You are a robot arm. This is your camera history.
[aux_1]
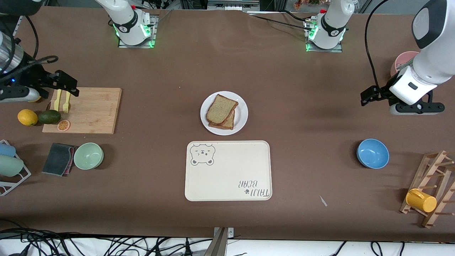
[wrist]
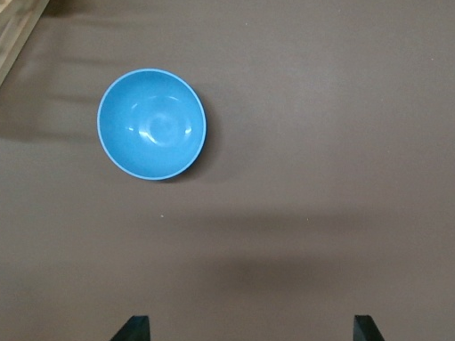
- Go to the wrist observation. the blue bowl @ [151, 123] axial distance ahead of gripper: 30.3 centimeters
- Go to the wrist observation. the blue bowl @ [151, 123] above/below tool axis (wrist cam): 12.8 centimeters up
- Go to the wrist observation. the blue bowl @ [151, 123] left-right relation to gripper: left
